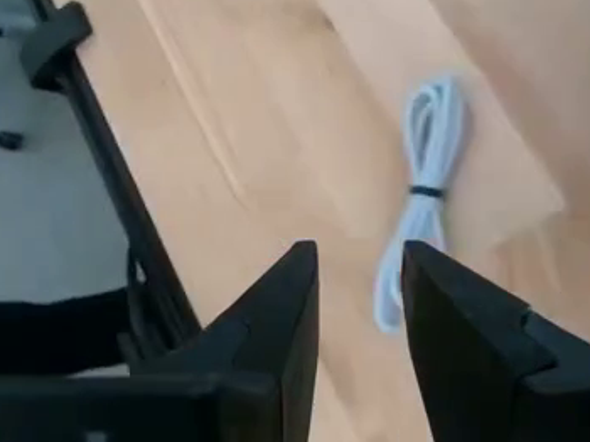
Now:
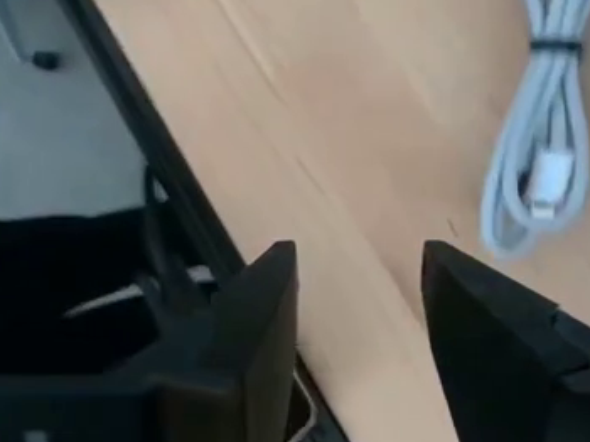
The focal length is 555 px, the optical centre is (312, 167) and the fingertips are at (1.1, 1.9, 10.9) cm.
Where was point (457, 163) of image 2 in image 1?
[362, 263]
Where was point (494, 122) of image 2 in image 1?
[386, 238]
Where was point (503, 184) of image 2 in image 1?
[389, 280]
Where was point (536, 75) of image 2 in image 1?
[414, 209]
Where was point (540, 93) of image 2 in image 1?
[415, 222]
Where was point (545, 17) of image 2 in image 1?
[420, 172]
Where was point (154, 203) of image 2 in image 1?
[135, 282]
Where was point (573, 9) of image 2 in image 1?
[438, 168]
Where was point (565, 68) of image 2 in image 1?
[432, 206]
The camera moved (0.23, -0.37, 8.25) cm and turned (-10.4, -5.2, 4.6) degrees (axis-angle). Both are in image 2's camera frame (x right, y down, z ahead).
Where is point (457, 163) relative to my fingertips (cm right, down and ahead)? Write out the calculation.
Same point in image 1: (362, 263)
Lens distortion: small
With the camera's turn undone = (362, 263) rotated by (10.4, 5.2, -4.6) degrees = (416, 156)
Shift in x = 416 - 457 = -41 px
Pixels from centre = 416 - 312 = 104 px
Depth = (focal length * move right - pixels from centre * move ahead) / shift = (555 * 0.23 - 104 * 8.25) / (-41) = (127.65 - 858) / (-41) = -730.35 / (-41) = 17.8 cm
Right of the camera = (x - centre x) * depth / focal length = (457 - 312) * 17.8 / 555 = 4.7 cm
Down from the camera = (y - centre y) * depth / focal length = (163 - 167) * 17.8 / 555 = -0.1 cm
Offset = (right, down, depth) - fingertips = (4.7, -0.1, 17.8) - (1.1, 1.9, 10.9) = (3.6, -2.0, 6.9) cm
Between the fingers? no
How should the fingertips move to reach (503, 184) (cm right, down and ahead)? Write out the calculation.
Same point in image 1: (389, 280)
Lens distortion: small
With the camera's turn undone = (389, 280) rotated by (10.4, 5.2, -4.6) degrees = (444, 170)
Shift in x = 444 - 503 = -59 px
Pixels from centre = 444 - 312 = 132 px
Depth = (focal length * move right - pixels from centre * move ahead) / shift = (555 * 0.23 - 132 * 8.25) / (-59) = (127.65 - 1089) / (-59) = -961.35 / (-59) = 16.3 cm
Right of the camera = (x - centre x) * depth / focal length = (503 - 312) * 16.3 / 555 = 5.6 cm
Down from the camera = (y - centre y) * depth / focal length = (184 - 167) * 16.3 / 555 = 0.5 cm
Offset = (right, down, depth) - fingertips = (5.6, 0.5, 16.3) - (1.1, 1.9, 10.9) = (4.5, -1.4, 5.4) cm
Between the fingers? no
